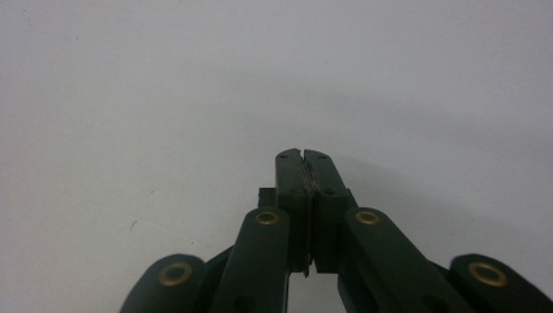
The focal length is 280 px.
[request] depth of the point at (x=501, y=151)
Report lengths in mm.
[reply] 137mm
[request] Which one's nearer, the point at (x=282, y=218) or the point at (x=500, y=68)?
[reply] the point at (x=282, y=218)
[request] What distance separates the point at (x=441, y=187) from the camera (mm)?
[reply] 135mm
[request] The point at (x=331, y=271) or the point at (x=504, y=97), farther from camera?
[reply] the point at (x=504, y=97)
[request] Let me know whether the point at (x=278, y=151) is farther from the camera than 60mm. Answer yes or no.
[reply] yes
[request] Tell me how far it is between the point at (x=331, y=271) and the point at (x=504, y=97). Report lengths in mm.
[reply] 137mm
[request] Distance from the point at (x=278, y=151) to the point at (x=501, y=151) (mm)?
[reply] 109mm
